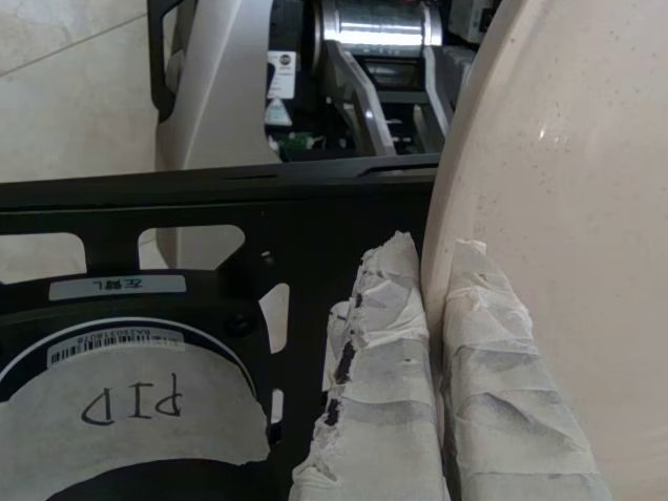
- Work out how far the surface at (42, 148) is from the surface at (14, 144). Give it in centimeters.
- 3.9cm
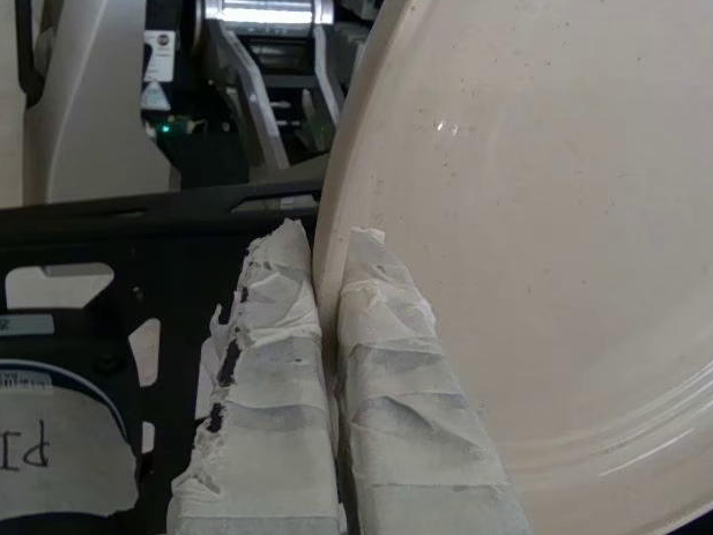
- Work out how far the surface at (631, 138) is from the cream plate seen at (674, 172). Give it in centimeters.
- 1.9cm
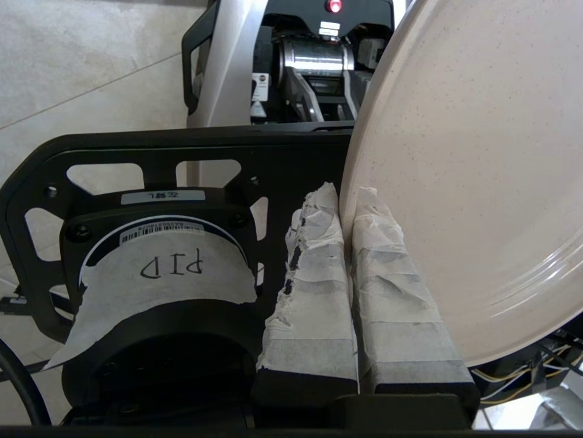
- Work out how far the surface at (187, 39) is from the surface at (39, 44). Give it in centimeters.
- 38.1cm
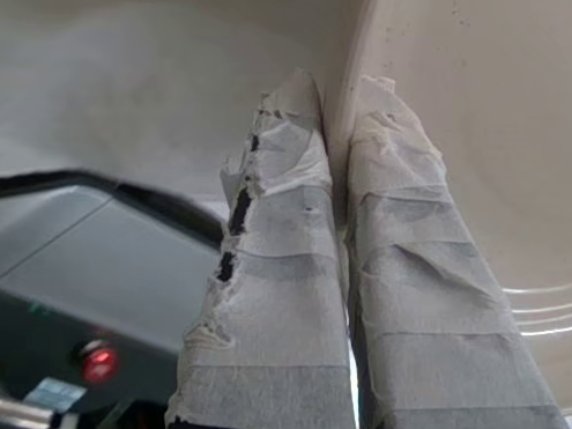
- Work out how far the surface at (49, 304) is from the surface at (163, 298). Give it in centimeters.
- 8.6cm
